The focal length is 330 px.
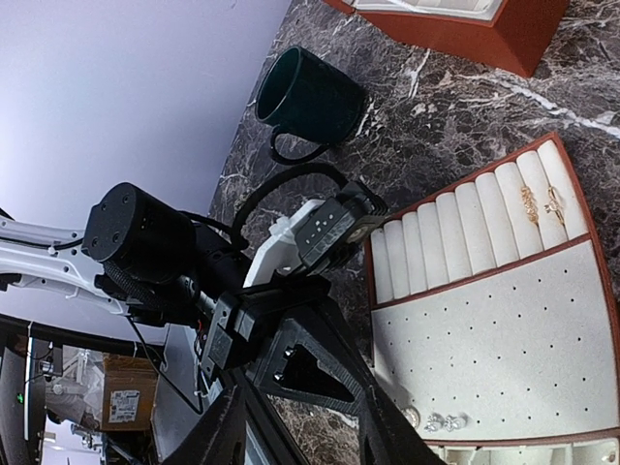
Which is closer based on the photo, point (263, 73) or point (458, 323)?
point (458, 323)

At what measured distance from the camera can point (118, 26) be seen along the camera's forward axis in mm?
536

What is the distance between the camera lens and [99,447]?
2582 millimetres

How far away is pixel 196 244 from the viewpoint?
0.821 feet

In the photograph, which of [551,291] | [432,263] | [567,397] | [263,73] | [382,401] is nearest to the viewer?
[382,401]

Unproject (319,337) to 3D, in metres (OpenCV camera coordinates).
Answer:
(0.011, 0.060, 0.185)

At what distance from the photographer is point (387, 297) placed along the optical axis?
8.58 inches

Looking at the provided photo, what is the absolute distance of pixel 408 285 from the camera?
20.6cm

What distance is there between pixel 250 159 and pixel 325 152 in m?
0.230

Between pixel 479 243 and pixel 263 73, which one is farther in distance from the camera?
pixel 263 73

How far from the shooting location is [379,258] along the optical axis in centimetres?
23.4

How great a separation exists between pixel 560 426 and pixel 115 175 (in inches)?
30.30

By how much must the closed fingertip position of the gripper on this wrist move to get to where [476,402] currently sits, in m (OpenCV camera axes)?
(0.091, 0.037, 0.048)

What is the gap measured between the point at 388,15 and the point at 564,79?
0.492ft

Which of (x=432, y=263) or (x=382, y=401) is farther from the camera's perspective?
(x=432, y=263)

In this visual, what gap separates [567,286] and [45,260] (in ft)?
1.295

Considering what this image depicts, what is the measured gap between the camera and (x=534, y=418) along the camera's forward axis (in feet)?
0.371

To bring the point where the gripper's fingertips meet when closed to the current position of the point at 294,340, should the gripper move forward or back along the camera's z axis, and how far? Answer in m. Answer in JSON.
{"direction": "forward", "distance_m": 0.094}

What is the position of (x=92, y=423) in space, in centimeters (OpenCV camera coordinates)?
(-60.6, 55.4, 72.5)

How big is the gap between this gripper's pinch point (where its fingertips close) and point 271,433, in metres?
0.283

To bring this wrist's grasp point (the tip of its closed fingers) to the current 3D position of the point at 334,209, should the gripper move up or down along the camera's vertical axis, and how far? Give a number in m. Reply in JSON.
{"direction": "up", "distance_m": 0.064}

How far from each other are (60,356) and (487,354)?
1.054 m

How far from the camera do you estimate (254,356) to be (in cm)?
20.0

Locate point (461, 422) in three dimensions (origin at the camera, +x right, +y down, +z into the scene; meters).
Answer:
(0.085, 0.100, 0.142)

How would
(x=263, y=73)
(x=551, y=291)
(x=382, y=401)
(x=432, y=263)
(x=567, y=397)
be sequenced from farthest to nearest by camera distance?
(x=263, y=73) → (x=432, y=263) → (x=551, y=291) → (x=567, y=397) → (x=382, y=401)

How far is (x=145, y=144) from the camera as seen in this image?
64.3cm

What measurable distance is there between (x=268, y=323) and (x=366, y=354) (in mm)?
103
